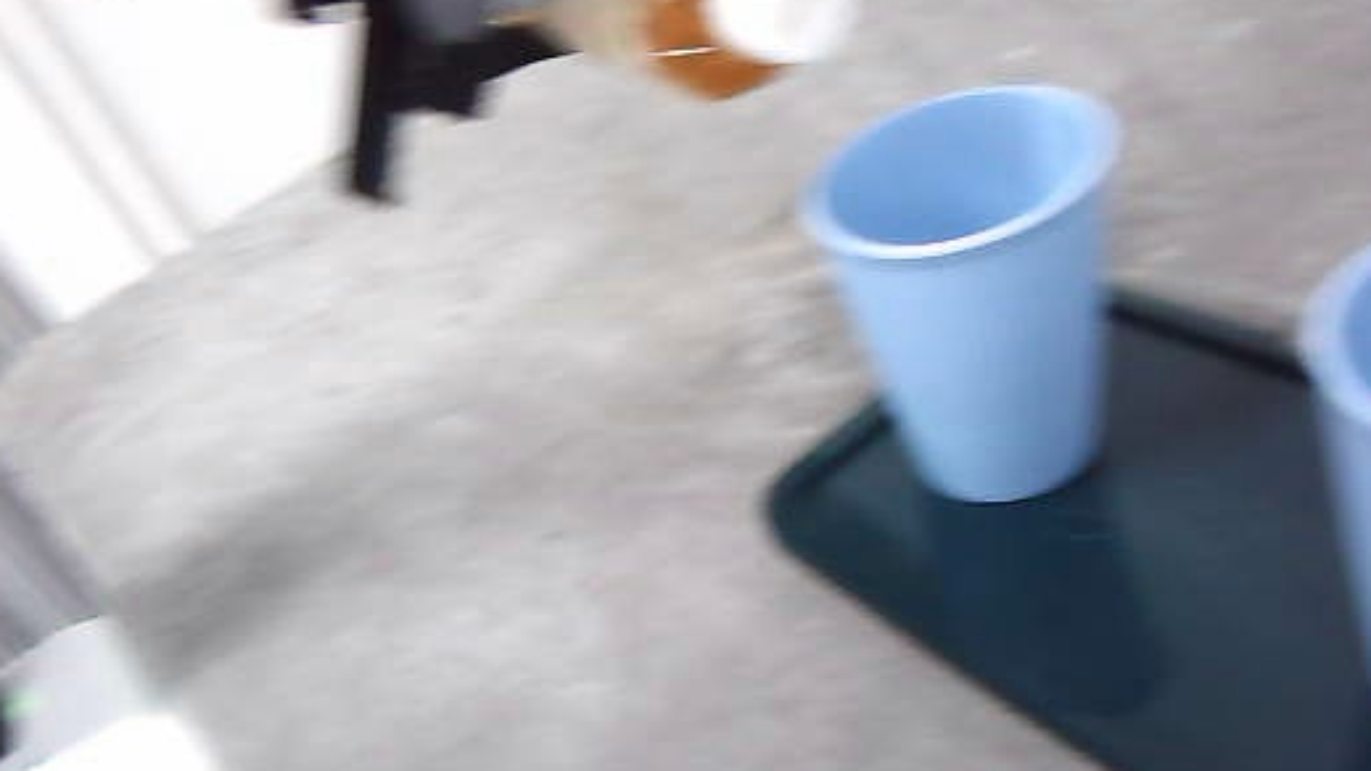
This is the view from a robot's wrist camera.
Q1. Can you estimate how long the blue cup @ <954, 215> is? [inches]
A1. It measures roughly 4.9 inches.

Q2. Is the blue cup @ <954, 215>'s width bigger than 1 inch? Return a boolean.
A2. true

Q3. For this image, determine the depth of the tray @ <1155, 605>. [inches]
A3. Approximately 13.4 inches.

